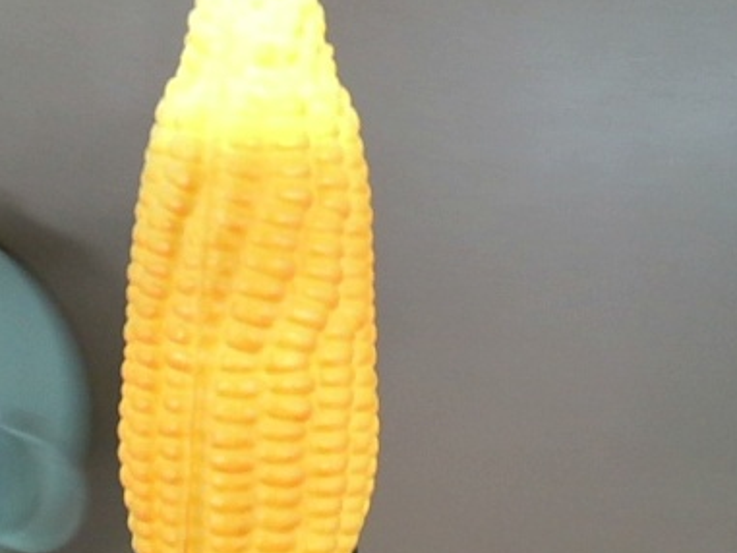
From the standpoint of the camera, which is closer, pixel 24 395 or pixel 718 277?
pixel 24 395

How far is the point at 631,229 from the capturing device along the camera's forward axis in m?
0.476

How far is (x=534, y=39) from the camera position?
0.460 m

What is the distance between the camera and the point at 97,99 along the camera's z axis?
1.528 feet

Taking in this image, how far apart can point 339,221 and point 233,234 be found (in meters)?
0.017

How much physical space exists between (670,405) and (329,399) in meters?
0.426

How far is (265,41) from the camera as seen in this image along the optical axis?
0.115 m

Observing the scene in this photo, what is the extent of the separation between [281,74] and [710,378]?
0.448 metres

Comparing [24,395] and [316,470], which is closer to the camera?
[316,470]

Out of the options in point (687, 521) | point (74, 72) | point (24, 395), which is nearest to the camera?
point (24, 395)

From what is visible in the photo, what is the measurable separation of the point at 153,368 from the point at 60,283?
1.319 feet

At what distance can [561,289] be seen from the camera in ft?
1.581

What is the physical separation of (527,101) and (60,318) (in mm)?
330

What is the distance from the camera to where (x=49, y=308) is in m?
0.474

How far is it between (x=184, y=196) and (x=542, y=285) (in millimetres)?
394

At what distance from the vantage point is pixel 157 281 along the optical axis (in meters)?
0.116

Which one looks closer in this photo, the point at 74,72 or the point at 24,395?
the point at 24,395

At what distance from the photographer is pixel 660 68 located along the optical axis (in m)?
0.462

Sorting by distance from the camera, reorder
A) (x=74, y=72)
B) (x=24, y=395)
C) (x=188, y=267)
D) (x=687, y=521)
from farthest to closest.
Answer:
1. (x=687, y=521)
2. (x=74, y=72)
3. (x=24, y=395)
4. (x=188, y=267)

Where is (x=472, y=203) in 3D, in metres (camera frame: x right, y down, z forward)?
(0.064, -0.045, 0.475)

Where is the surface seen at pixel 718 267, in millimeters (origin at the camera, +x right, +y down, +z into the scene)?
(213, -5, 478)

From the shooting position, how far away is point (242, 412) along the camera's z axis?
0.115 metres

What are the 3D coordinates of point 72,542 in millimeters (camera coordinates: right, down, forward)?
(-212, 191, 512)
